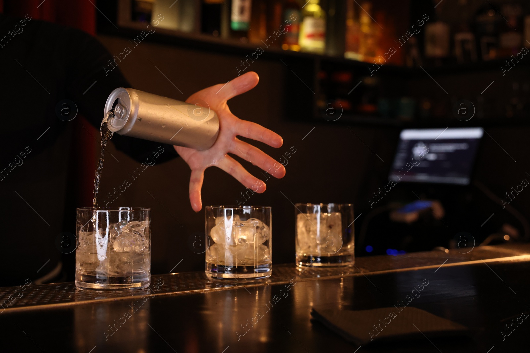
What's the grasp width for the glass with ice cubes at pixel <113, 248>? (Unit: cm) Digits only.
9.0

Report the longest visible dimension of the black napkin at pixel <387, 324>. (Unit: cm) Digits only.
16.5

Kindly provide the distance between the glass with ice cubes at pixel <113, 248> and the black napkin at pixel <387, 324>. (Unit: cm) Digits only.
33.8

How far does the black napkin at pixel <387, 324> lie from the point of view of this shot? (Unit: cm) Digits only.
86.9

